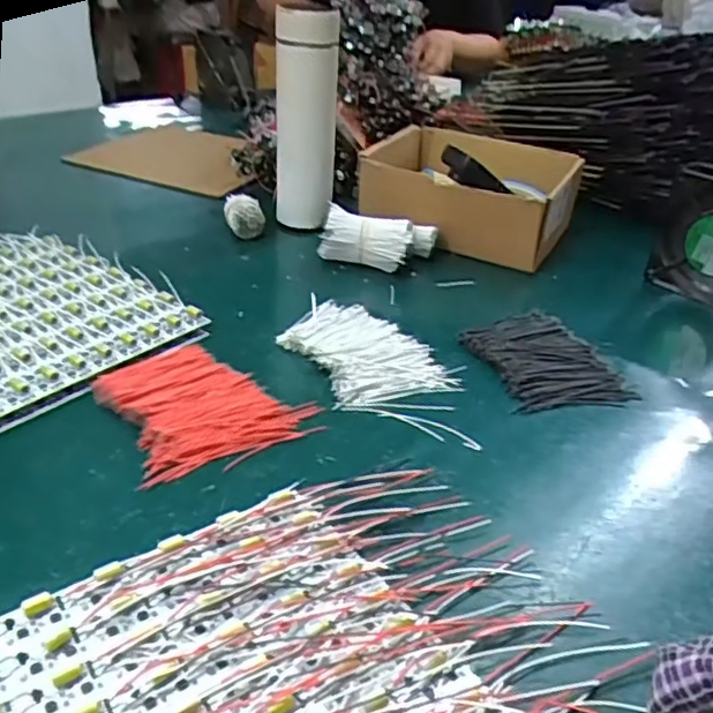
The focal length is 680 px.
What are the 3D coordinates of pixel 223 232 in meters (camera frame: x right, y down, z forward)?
(-0.155, -0.144, 0.789)

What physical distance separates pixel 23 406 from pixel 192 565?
0.640 ft

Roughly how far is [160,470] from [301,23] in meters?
0.528

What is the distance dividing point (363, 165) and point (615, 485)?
0.497 meters

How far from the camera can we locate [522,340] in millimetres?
578

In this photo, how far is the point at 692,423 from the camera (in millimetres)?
499

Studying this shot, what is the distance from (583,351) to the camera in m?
0.571

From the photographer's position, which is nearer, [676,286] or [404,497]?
[404,497]

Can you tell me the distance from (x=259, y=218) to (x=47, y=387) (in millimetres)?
360

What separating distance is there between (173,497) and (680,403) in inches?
15.08

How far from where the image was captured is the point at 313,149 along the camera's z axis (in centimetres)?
77.1

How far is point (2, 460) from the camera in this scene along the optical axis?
435mm

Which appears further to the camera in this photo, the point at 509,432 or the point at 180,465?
the point at 509,432

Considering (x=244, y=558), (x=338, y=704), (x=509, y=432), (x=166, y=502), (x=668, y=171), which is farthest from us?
(x=668, y=171)

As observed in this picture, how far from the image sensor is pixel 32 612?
329 mm

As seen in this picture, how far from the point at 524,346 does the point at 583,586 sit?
24.8cm

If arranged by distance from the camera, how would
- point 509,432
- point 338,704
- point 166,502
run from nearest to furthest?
point 338,704 → point 166,502 → point 509,432

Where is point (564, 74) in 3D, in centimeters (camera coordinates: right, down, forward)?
(28.2, -38.2, 92.4)

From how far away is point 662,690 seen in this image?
0.878 feet

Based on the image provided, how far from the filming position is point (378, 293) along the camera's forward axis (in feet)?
2.279

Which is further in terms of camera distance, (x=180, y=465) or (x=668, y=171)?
(x=668, y=171)

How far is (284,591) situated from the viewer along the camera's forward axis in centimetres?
34.5

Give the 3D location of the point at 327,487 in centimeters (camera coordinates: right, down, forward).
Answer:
(-1.9, 8.2, 42.5)
